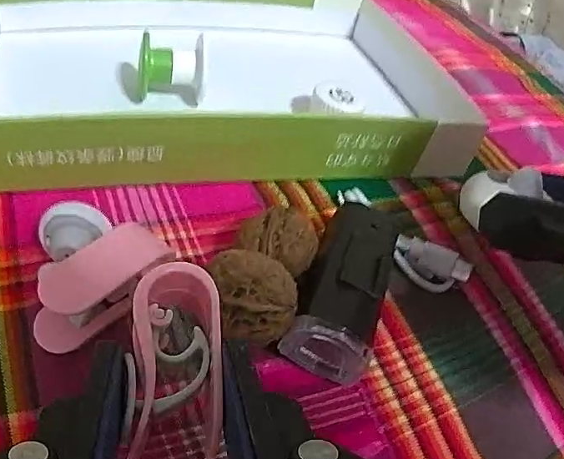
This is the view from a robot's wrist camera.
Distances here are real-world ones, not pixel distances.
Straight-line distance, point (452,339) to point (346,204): 7 cm.
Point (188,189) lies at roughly 20 cm from the camera.
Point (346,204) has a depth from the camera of 19 cm.
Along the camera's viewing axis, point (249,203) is 21 cm out.
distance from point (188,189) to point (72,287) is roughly 8 cm
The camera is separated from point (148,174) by 19 cm.
